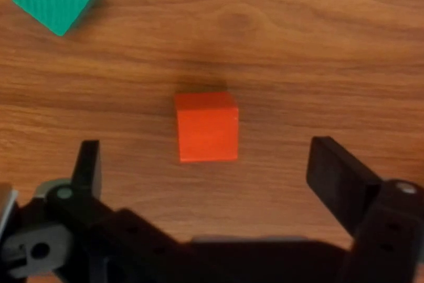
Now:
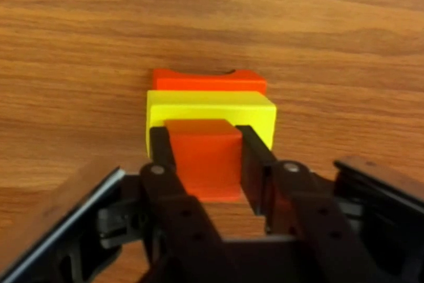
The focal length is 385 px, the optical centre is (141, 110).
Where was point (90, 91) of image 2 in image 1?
[395, 157]
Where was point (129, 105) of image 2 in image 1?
out of view
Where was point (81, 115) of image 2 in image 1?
hidden
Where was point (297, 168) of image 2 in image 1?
on the gripper
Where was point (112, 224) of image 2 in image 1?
on the gripper
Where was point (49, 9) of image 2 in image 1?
[366, 74]
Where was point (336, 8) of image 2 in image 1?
out of view
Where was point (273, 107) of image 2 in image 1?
out of view
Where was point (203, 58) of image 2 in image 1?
out of view
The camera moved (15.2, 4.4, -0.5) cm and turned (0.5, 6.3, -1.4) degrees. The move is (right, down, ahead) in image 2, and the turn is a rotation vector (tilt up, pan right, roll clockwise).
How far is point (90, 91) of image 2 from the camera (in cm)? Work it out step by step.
Same point in image 1: (395, 157)
Lens distortion: small
Corrected for the turn = (395, 157) rotated by (-0.5, -6.3, 1.4) degrees = (337, 163)
Shift in x = 337 - 90 = 247 px
Pixels from centre = 337 - 141 = 196 px
Depth = (focal length · move right - pixels from centre · move ahead) / shift = (385 · 15.2 - 196 · (-0.5)) / 247 = (5852 - (-98)) / 247 = 5950 / 247 = 24.1 cm
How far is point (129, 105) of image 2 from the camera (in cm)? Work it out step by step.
Same point in image 1: out of view, so can't triangulate
Depth by eye ≈ 24.6 cm
